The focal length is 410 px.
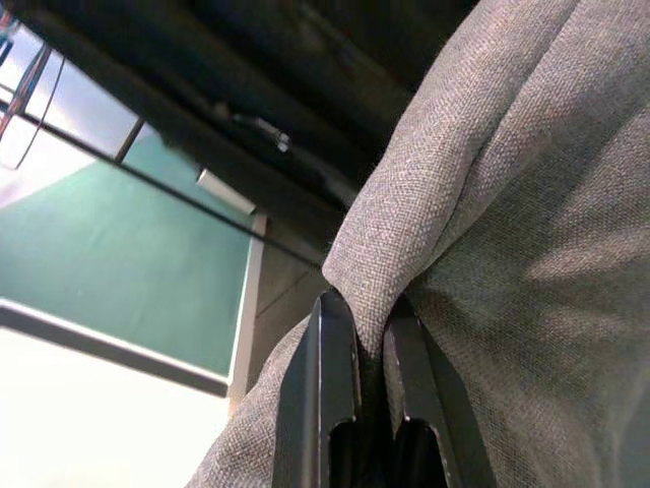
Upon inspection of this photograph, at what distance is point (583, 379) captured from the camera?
0.114 m

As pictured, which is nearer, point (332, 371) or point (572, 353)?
point (332, 371)

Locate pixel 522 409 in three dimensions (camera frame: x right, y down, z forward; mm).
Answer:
(49, 42, 103)

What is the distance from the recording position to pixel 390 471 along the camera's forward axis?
0.071 metres

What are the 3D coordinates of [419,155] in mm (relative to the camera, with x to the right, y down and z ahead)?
(21, -19, 91)

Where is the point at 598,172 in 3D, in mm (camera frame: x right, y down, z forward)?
(69, -17, 103)

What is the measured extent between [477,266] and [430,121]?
0.128 ft

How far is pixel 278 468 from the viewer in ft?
0.205

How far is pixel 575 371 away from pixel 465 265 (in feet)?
0.147

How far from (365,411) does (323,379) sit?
13 millimetres

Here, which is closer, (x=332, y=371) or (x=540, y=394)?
(x=332, y=371)

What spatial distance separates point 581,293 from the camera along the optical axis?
4.35 inches

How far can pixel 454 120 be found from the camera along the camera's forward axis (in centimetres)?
9.0

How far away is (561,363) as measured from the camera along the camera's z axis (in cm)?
11.1

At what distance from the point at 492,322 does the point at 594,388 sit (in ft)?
0.127

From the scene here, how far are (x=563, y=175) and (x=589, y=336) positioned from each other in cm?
4.6

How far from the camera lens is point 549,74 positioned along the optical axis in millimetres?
91

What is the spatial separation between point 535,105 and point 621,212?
1.61 inches

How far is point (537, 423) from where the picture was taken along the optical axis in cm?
10.3

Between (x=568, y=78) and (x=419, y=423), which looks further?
(x=568, y=78)

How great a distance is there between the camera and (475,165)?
0.300ft
